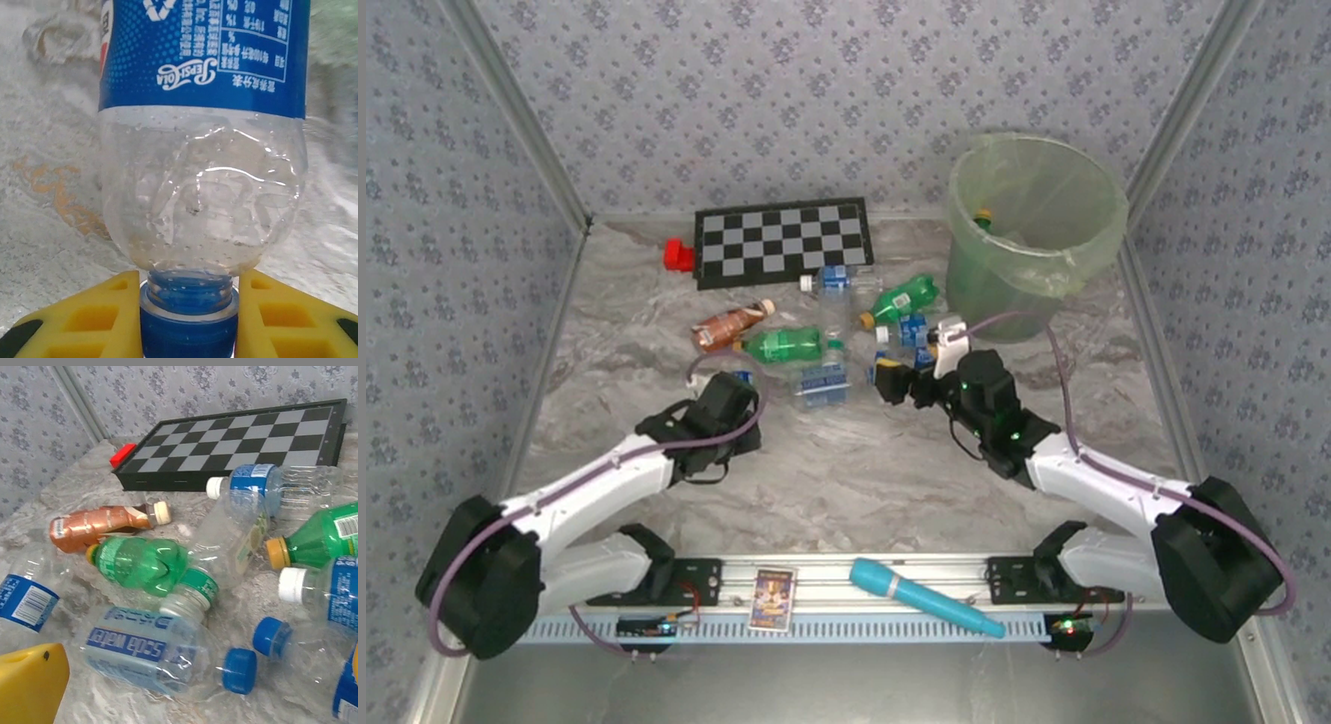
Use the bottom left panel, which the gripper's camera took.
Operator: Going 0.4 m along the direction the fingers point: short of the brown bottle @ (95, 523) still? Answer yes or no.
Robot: no
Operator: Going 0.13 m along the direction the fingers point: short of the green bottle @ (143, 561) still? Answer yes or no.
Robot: yes
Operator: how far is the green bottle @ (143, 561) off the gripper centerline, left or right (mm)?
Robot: left: 66 mm
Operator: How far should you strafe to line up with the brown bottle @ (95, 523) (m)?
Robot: left: 0.151 m
